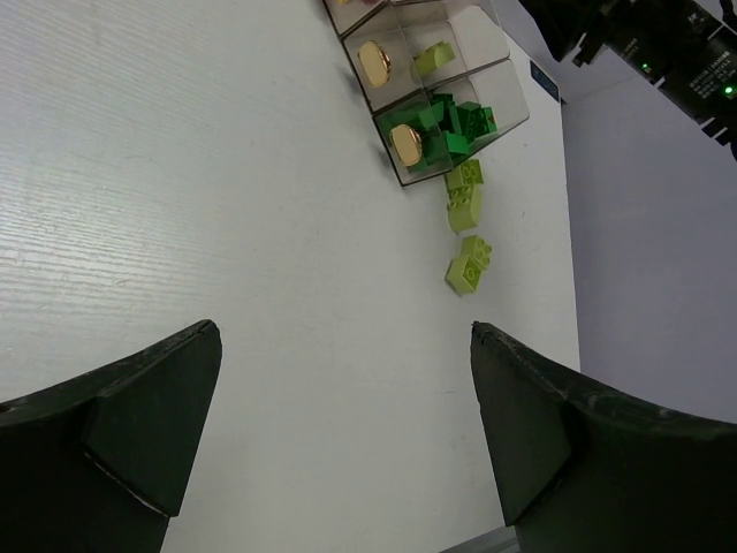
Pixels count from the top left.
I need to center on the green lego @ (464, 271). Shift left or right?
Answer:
Right
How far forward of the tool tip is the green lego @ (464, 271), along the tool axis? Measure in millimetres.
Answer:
~248 millimetres
